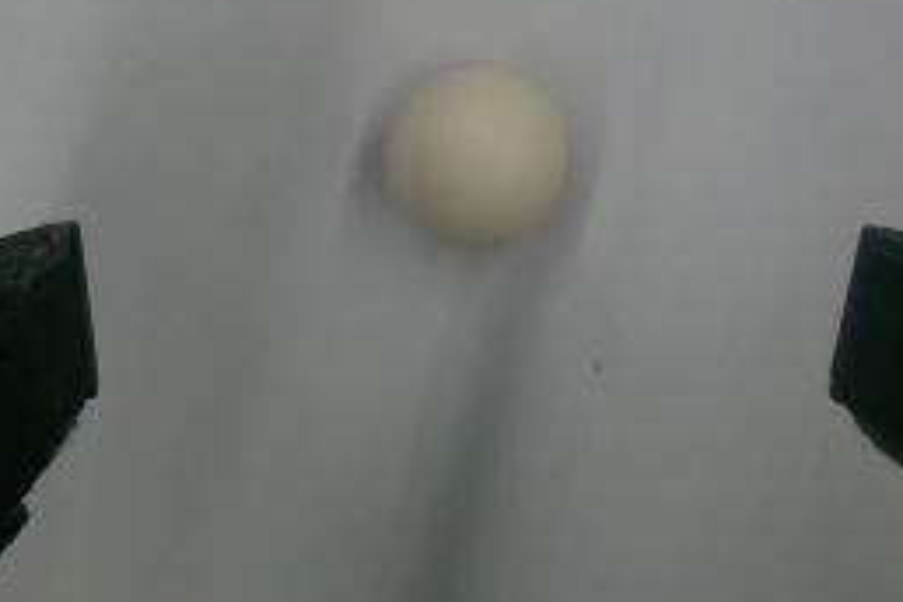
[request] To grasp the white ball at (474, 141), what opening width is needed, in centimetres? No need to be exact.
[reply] 4 cm or so.
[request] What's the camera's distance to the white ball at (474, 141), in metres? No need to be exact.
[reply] 0.16 m, roughly.
